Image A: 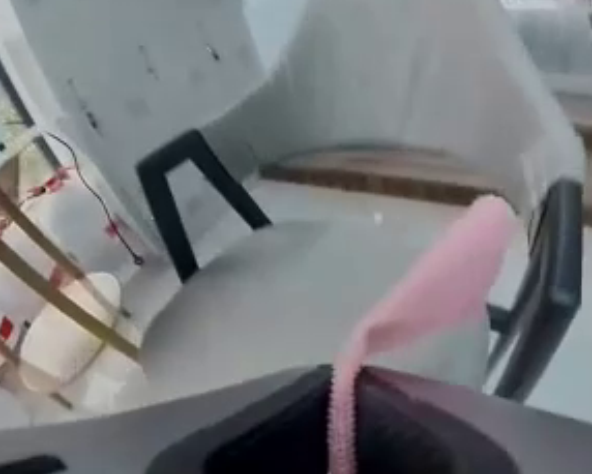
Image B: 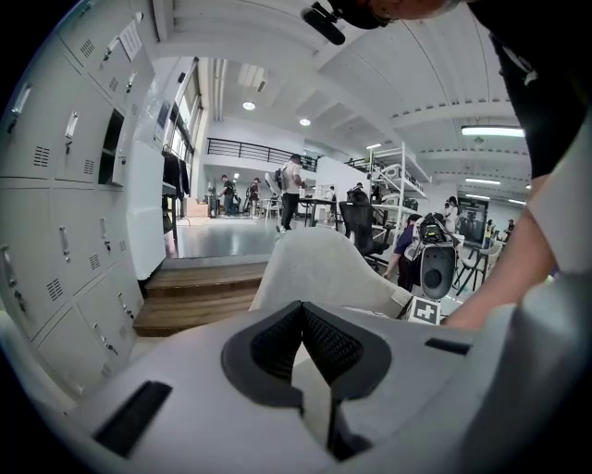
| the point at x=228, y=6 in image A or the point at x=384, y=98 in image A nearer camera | the point at x=384, y=98 in image A |
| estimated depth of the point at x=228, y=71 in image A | 1.276 m |
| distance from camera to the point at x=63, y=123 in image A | 0.898 m |
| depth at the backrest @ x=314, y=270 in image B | 0.407 m |
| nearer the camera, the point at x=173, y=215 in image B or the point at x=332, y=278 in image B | the point at x=332, y=278 in image B |
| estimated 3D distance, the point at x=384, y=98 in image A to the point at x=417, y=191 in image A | 0.753 m |
